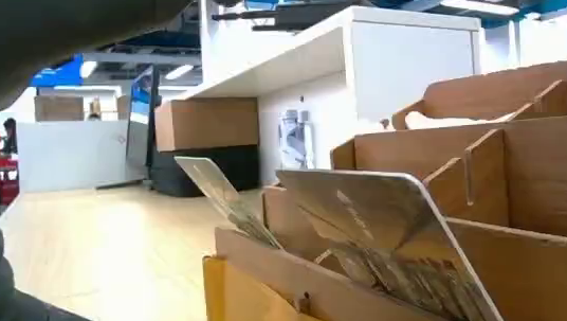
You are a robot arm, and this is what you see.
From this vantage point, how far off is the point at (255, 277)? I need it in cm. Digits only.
18.7

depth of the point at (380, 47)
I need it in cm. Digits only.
48.7

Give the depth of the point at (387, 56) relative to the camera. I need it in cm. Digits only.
49.1

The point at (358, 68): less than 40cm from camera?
No

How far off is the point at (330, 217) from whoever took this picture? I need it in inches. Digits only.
4.4

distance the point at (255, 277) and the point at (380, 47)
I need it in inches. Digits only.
14.3

